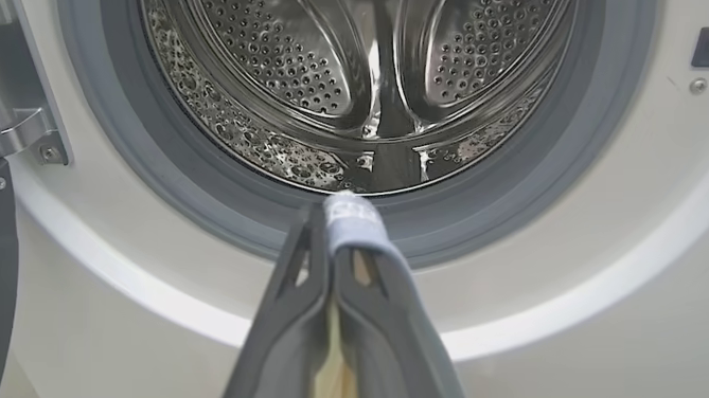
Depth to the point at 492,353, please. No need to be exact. 15 inches
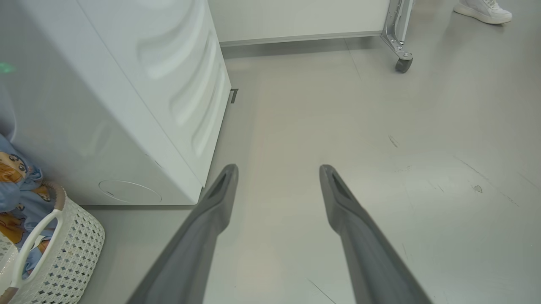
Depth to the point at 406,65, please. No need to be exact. 28 inches
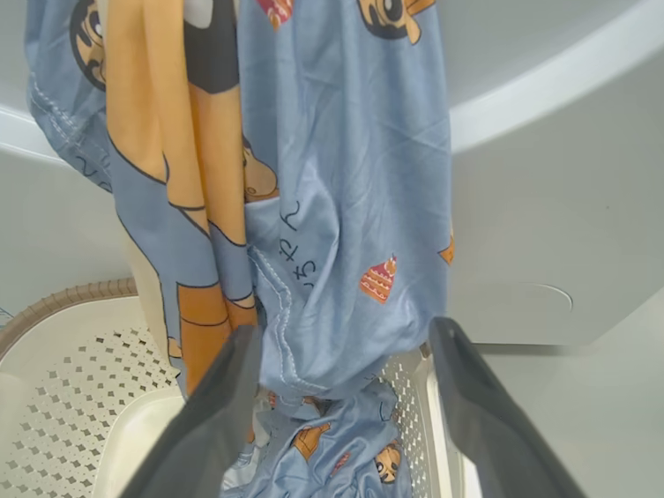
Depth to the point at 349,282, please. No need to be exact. 7 inches
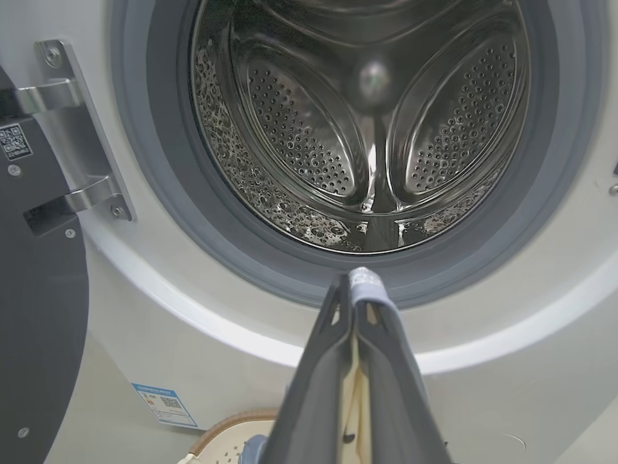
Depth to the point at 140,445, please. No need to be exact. 20 inches
